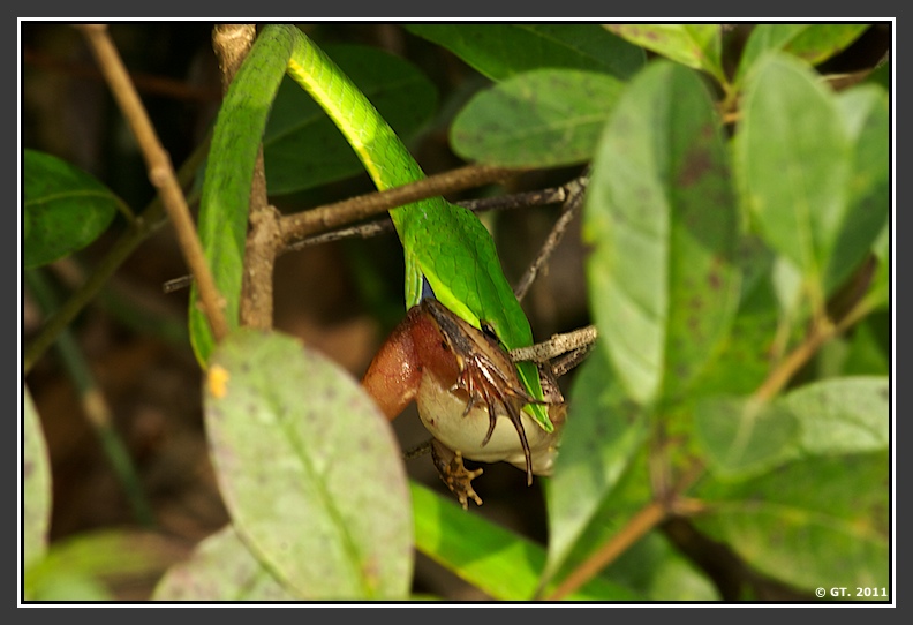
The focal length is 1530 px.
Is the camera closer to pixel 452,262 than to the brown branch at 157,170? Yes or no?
no
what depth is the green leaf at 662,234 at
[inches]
8.5 inches
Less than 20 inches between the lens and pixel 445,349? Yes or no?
yes
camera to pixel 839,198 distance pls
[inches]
8.3 inches
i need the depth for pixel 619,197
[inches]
8.4 inches
